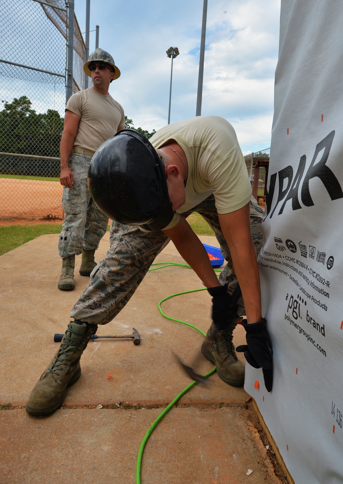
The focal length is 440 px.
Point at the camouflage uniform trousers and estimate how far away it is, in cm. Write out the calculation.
Location: (140, 261)
Edge pixels: (71, 309), (263, 213)
Apparent span = √((263 - 71)² + (309 - 213)²) = 215 px
Physical span ≈ 75.3 cm
Depth = focal length · physical span / apparent span = 440 · 75.3 / 215 = 154.1 cm
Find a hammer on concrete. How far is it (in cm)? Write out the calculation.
Location: (96, 336)
Edge pixels: (54, 337), (140, 336)
Apparent span = √((140 - 54)² + (337 - 336)²) = 86 px
Physical span ≈ 36.4 cm
Depth = focal length · physical span / apparent span = 440 · 36.4 / 86 = 186.2 cm
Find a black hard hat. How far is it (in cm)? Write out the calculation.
Location: (130, 181)
Edge pixels: (109, 139), (155, 230)
Apparent span = √((155 - 109)² + (230 - 139)²) = 102 px
Physical span ≈ 28.2 cm
Depth = focal length · physical span / apparent span = 440 · 28.2 / 102 = 121.6 cm
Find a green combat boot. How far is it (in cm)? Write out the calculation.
Location: (60, 370)
Edge pixels: (35, 415), (86, 323)
Apparent span = √((86 - 35)² + (415 - 323)²) = 105 px
Physical span ≈ 36.1 cm
Depth = focal length · physical span / apparent span = 440 · 36.1 / 105 = 151.3 cm
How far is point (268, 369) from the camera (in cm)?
132.3
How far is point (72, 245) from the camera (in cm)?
258.9
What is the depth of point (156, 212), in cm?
126.3
